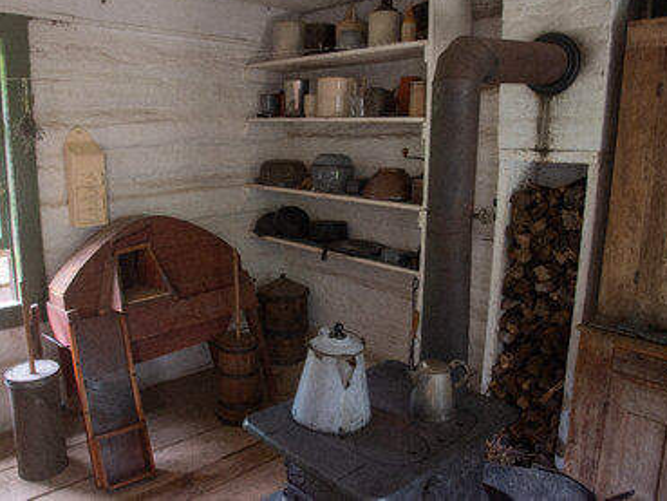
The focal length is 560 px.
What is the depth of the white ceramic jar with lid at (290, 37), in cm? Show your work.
Endpoints: (286, 19), (286, 58)
Actual size ≈ 25.0 cm
Size in pixels = 58 − 19 = 39 px
Depth = focal length × actual size ÷ size in pixels = 560 × 25.0 ÷ 39 = 359.0 cm
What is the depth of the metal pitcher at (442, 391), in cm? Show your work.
Endpoints: (439, 361), (439, 423)
Actual size ≈ 18.7 cm
Size in pixels = 423 − 361 = 62 px
Depth = focal length × actual size ÷ size in pixels = 560 × 18.7 ÷ 62 = 168.9 cm
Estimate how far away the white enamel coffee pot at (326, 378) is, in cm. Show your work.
Endpoints: (336, 321), (336, 434)
Actual size ≈ 33.3 cm
Size in pixels = 434 − 321 = 113 px
Depth = focal length × actual size ÷ size in pixels = 560 × 33.3 ÷ 113 = 165.0 cm
